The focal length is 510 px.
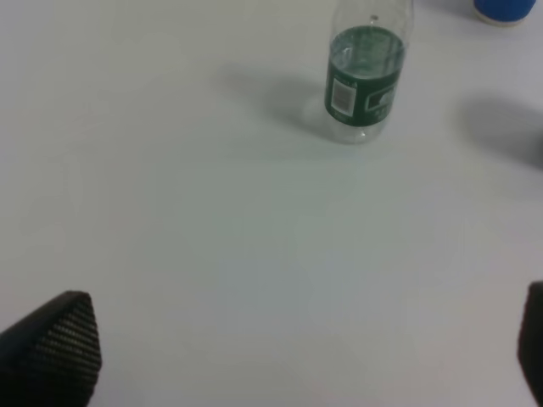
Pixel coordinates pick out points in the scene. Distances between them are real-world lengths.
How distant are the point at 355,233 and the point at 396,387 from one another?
11.4 cm

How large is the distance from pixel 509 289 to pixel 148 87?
34.7 cm

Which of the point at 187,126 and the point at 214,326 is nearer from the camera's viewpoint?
the point at 214,326

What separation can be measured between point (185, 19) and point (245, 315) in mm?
341

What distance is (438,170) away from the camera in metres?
0.424

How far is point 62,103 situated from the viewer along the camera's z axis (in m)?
0.465

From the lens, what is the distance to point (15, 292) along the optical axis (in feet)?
1.156

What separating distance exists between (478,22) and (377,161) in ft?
0.754

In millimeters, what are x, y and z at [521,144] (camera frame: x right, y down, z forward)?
(208, -53, 442)

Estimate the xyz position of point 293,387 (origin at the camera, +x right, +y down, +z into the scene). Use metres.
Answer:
(0.011, 0.111, 0.317)

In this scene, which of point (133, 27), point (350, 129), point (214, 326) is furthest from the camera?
point (133, 27)

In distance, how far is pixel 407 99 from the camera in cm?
47.3

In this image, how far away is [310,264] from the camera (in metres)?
0.370

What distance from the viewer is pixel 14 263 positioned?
1.202 ft

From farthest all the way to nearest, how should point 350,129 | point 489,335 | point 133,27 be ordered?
point 133,27 → point 350,129 → point 489,335

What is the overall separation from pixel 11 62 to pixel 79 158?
0.494 ft

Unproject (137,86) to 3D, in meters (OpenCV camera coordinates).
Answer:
(-0.129, -0.111, 0.479)

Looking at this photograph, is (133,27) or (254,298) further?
(133,27)

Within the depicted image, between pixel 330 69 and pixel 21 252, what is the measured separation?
0.265 meters

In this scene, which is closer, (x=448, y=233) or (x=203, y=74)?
(x=448, y=233)

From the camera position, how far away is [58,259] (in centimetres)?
36.9

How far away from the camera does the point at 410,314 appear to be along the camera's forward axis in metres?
0.349

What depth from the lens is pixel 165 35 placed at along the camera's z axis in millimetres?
524
